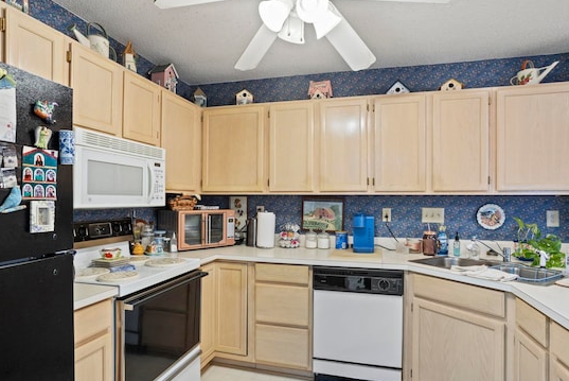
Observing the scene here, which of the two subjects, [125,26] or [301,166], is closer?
[125,26]

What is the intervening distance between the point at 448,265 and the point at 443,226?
1.32 feet

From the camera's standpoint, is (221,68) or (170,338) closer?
(170,338)

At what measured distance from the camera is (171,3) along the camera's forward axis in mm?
1442

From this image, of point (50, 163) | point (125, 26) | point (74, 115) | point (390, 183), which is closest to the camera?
point (50, 163)

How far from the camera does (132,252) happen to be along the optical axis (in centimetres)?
235

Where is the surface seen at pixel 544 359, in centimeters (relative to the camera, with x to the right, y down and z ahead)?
(110, 72, 147)

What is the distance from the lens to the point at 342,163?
2726 mm

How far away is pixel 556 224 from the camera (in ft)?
8.43

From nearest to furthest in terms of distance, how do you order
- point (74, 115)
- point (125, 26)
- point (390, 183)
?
point (74, 115)
point (125, 26)
point (390, 183)

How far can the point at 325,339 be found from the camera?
2.34m

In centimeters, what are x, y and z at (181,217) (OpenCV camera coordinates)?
(-80, 21, 261)

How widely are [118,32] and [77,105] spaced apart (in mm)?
809

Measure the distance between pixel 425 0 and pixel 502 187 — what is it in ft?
5.26

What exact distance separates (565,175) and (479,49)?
3.45ft

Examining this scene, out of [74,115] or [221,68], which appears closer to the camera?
[74,115]

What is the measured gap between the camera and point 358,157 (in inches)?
106

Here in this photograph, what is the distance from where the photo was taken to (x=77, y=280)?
165cm

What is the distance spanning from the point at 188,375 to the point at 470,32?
9.34 ft

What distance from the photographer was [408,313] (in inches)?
88.6

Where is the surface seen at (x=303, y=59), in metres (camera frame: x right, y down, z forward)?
(0.15, -1.04, 2.73)

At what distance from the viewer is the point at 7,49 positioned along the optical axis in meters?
1.41

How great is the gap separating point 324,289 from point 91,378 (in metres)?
1.45
